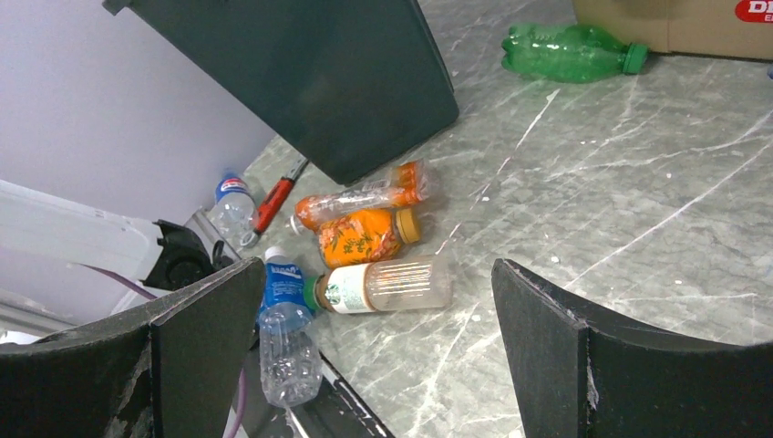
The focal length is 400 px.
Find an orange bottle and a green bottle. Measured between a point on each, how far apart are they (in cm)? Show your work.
Orange bottle: at (363, 237), depth ≈ 45.6 cm
Green bottle: at (564, 54), depth ≈ 46.5 cm
Difference in the image plane ≈ 32.1 cm
Depth difference = 46.5 - 45.6 = 0.9 cm
Distance = sqrt(difference in the image plane^2 + depth difference^2) = sqrt(32.1^2 + 0.9^2) = 32.1 cm
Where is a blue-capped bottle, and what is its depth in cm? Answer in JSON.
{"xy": [291, 360], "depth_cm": 40.6}
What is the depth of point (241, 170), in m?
0.813
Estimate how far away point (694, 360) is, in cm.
4.9
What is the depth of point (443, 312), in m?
0.408
